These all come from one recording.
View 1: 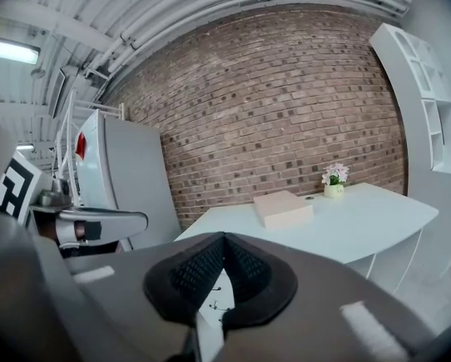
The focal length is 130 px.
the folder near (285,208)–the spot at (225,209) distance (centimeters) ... 45.1
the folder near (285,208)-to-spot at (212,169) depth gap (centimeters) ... 40.7
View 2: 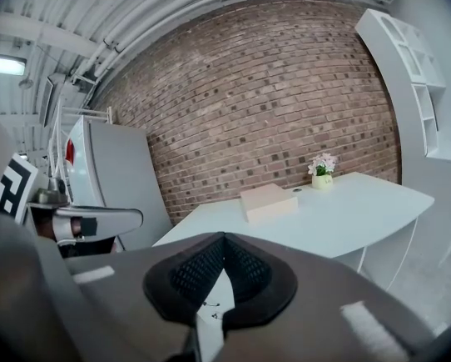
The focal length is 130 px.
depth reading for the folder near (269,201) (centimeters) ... 56.8
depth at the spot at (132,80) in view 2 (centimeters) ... 93.9
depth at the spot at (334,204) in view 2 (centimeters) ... 44.1
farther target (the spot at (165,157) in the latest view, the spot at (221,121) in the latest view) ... spot at (165,157) in the latest view
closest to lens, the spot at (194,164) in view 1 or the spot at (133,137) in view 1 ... spot at (133,137) in view 1
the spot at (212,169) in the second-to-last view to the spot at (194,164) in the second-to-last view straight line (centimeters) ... 15.2
